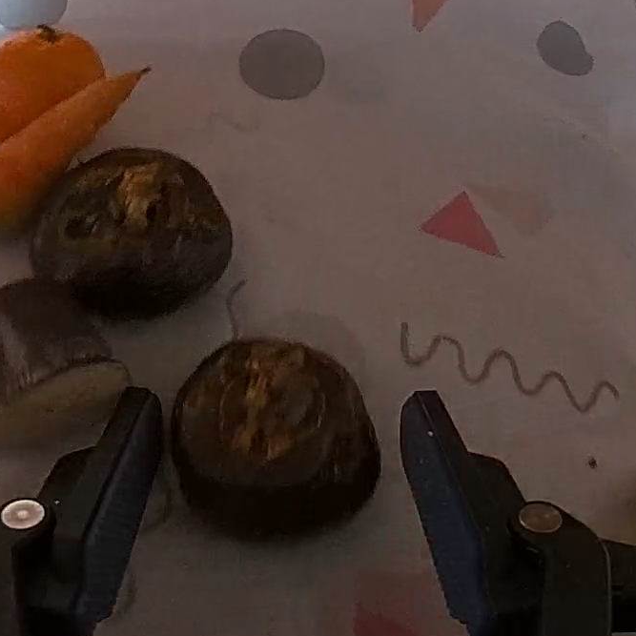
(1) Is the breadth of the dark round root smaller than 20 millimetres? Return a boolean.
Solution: false
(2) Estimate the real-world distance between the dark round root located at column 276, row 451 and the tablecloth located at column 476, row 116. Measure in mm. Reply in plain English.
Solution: roughly 152 millimetres
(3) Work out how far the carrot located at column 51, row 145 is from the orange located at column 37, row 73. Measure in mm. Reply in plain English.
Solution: Close to 25 millimetres.
